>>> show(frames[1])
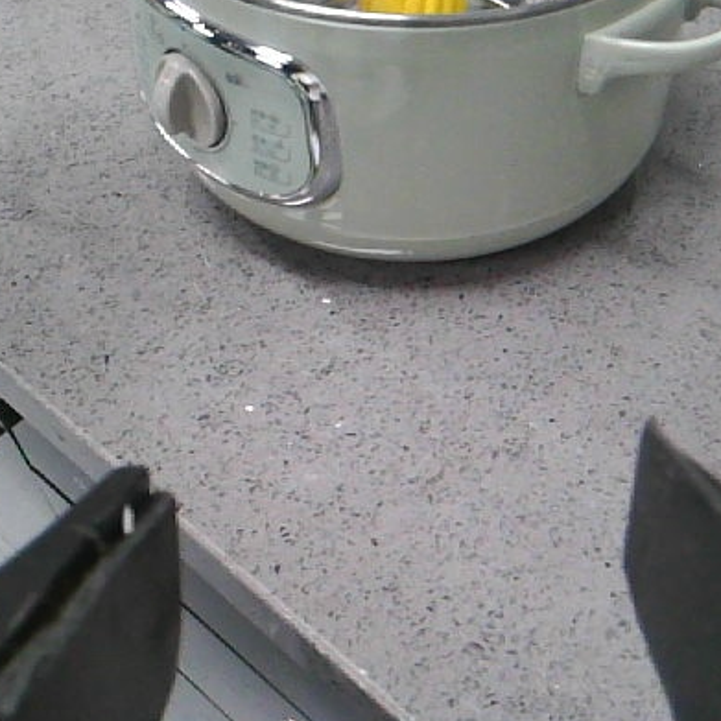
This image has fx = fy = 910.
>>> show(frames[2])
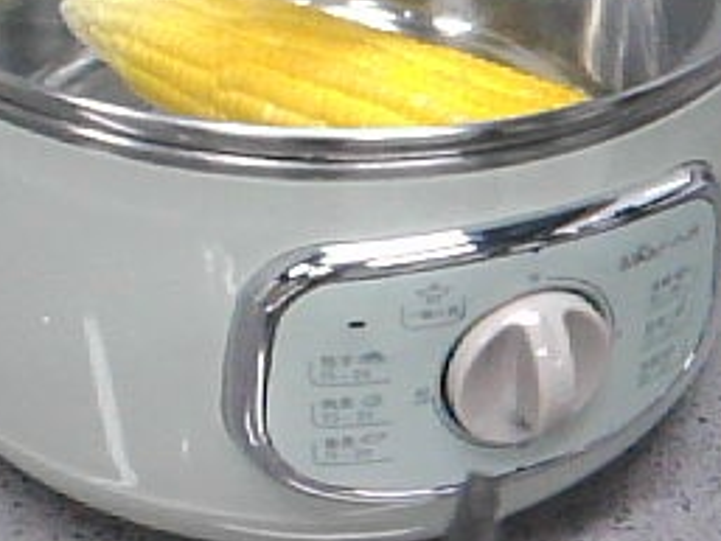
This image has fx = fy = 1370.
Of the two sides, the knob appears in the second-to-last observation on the left.
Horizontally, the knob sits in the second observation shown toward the right.
